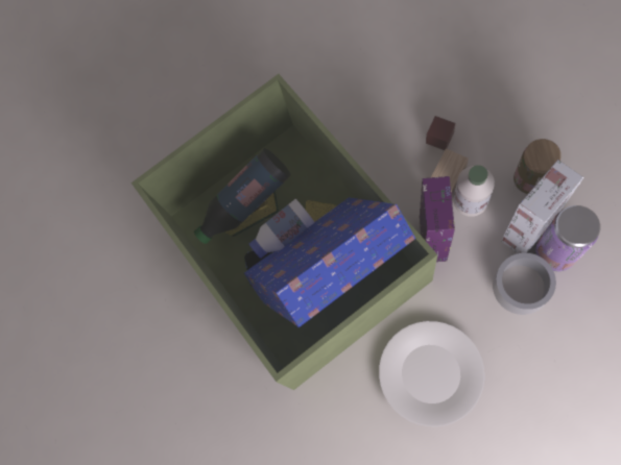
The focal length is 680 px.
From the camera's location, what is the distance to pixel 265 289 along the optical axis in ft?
3.261

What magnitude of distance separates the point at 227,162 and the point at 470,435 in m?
0.625

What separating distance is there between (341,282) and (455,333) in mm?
257

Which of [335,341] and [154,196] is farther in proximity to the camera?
[154,196]

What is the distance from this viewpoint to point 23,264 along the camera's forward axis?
126.4 centimetres

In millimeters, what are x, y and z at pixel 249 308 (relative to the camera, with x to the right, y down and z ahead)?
(-106, 132, 1180)

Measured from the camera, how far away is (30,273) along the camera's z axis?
4.122 feet

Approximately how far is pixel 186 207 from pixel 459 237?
1.633 ft

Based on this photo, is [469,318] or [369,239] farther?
[469,318]

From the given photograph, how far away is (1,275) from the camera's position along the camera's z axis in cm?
126.3

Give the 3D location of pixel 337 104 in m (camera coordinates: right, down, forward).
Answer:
(0.051, -0.240, 1.277)

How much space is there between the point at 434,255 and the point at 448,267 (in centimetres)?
17.5

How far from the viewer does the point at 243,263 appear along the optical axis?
1206 millimetres

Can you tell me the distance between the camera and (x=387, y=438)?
1089 mm

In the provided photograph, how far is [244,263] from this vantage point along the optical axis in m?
1.205

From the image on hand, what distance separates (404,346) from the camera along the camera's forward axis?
111.9cm
